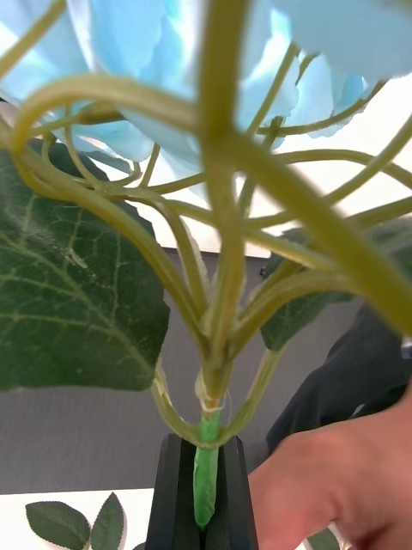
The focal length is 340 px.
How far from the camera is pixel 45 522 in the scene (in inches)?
13.16

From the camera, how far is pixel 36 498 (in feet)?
1.166

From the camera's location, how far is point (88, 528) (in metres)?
0.342

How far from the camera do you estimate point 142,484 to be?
0.412 metres

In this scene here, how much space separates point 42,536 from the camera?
32.5 centimetres

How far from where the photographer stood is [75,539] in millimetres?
332

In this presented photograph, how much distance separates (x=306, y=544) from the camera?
374 mm

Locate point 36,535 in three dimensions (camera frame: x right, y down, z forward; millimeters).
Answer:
(-167, 259, 331)

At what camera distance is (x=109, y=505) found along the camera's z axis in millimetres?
363

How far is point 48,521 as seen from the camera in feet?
1.103
